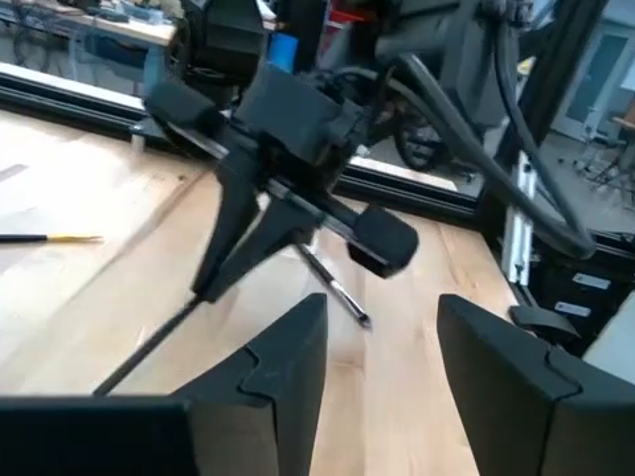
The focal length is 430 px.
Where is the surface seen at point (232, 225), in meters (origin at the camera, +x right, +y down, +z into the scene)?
(-0.050, -0.007, 0.258)

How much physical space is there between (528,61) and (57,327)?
0.48m

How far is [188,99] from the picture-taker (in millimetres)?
261

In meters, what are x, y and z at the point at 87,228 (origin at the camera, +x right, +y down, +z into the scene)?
(-0.175, -0.007, 0.339)

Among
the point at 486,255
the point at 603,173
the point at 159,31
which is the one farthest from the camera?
the point at 603,173

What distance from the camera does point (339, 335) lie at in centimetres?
29.3

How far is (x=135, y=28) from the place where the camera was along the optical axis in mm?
1739

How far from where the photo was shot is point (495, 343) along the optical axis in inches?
2.88

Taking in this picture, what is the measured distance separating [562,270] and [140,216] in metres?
0.48

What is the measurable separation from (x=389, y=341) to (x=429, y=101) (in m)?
0.17

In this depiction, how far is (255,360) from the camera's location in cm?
7.1

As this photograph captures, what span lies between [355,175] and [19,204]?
0.35 m

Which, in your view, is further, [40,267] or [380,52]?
[40,267]

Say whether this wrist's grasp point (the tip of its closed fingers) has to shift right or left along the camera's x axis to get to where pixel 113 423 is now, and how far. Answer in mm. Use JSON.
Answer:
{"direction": "left", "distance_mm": 34}

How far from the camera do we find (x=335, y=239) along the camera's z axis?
1.357 ft

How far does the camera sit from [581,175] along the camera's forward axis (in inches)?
174.61

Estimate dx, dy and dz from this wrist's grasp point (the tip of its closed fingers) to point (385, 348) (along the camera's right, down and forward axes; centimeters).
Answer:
(2.9, 5.6, 18.2)

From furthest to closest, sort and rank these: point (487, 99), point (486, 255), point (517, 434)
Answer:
1. point (486, 255)
2. point (487, 99)
3. point (517, 434)

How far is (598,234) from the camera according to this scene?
0.55 meters

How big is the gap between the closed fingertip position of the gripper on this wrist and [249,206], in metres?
0.17

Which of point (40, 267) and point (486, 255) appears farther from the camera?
point (486, 255)

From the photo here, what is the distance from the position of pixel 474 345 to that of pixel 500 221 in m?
0.46

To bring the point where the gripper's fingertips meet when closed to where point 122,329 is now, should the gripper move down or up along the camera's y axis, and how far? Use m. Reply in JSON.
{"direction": "down", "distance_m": 0.033}

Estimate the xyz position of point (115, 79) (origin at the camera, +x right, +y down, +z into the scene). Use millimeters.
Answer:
(-1112, -875, 2445)

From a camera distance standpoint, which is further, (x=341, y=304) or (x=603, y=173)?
(x=603, y=173)

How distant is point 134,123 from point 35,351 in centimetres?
35.7

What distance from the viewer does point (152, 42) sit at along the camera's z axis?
1.88m
